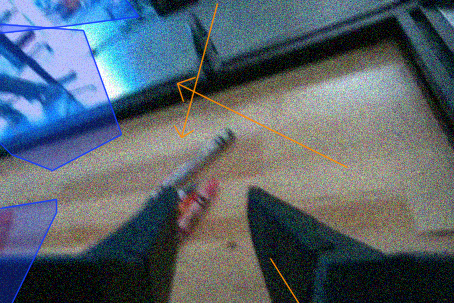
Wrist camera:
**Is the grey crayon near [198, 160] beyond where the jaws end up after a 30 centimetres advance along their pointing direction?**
Nope

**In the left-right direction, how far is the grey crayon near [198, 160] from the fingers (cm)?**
left: 0.4

